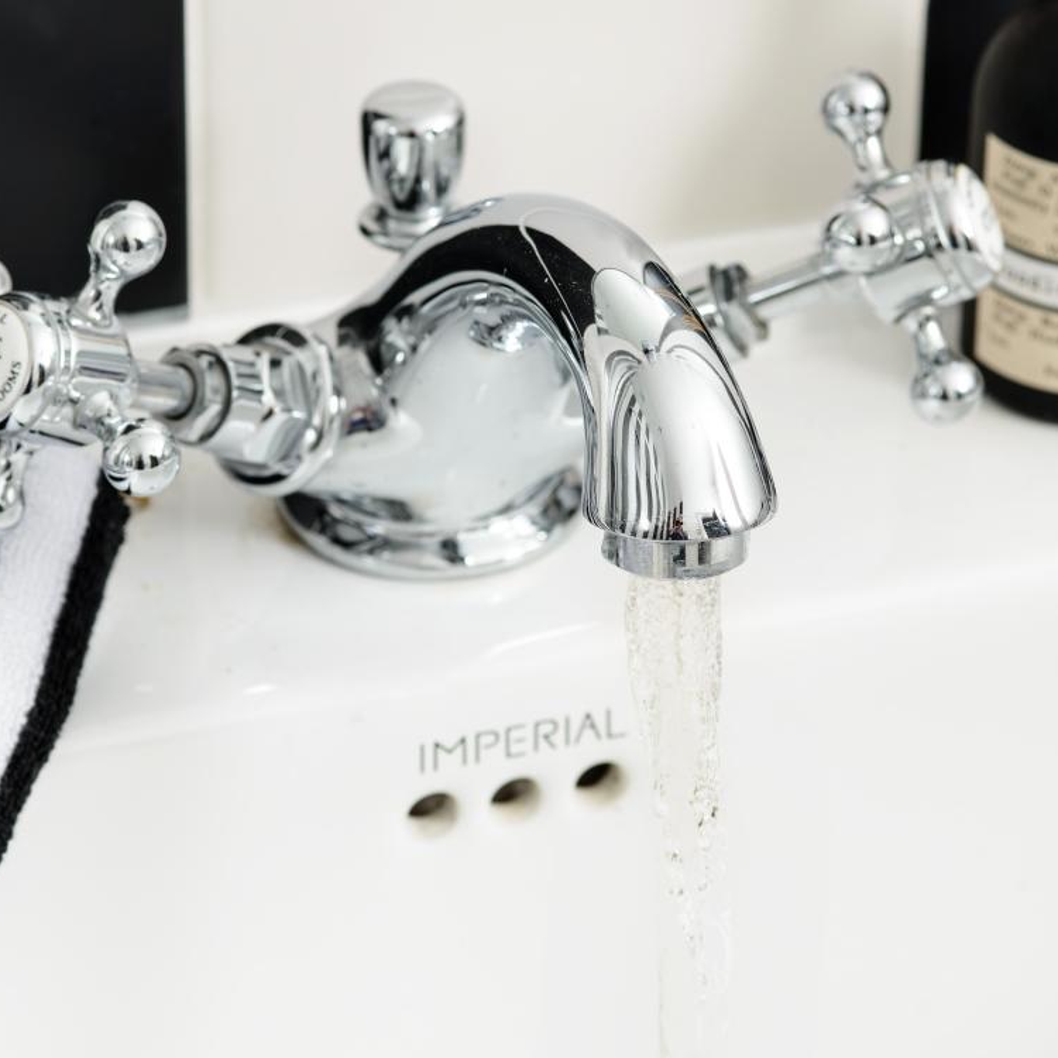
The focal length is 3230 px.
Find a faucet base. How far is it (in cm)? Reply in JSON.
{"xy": [433, 542], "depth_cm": 67.0}
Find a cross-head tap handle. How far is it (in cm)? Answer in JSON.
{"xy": [911, 244], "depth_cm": 63.5}
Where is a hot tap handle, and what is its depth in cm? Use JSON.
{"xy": [54, 368], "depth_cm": 57.9}
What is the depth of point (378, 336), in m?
0.63
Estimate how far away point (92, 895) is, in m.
0.64
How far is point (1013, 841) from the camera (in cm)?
71.5
